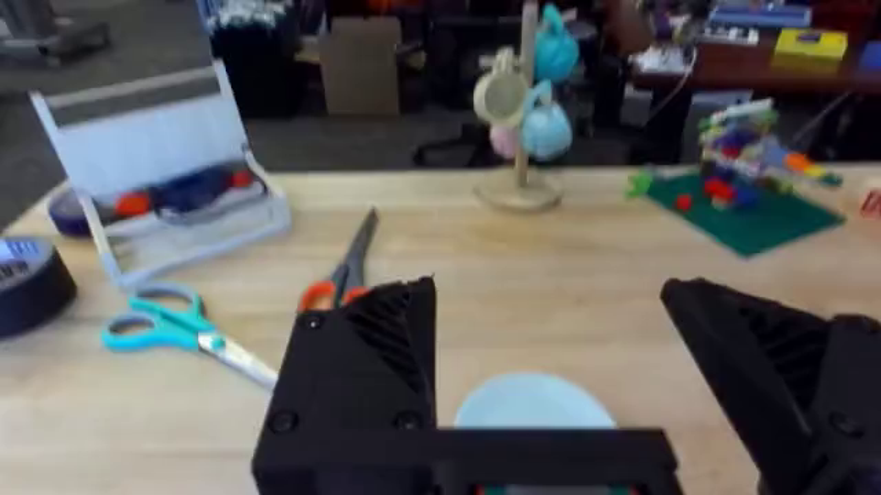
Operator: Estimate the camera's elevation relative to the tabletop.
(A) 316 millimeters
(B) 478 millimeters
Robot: (A) 316 millimeters
